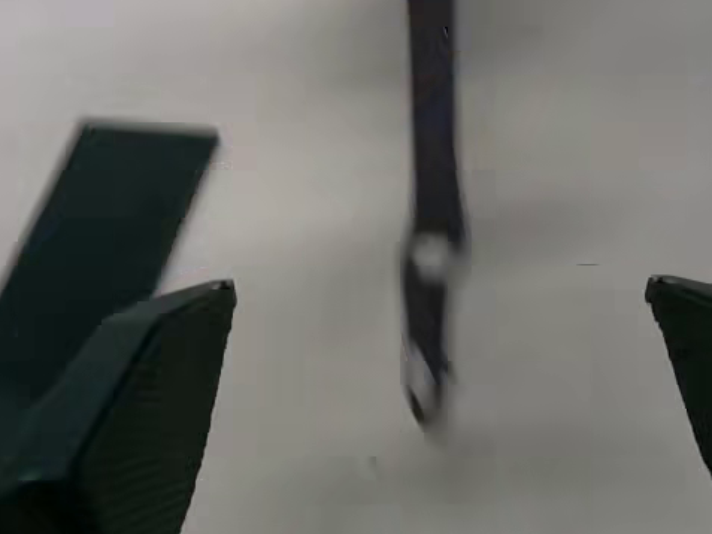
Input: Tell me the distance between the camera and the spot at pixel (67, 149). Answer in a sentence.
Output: The spot at pixel (67, 149) sits about 25 cm away.
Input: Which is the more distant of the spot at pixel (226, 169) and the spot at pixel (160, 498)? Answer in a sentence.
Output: I think the spot at pixel (226, 169).
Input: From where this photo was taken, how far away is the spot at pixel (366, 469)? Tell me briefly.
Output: Close to 14 cm.
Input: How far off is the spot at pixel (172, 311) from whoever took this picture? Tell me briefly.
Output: 8 cm from the camera.
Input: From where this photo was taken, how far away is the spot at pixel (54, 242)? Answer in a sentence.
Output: The camera is 23 cm from the spot at pixel (54, 242).
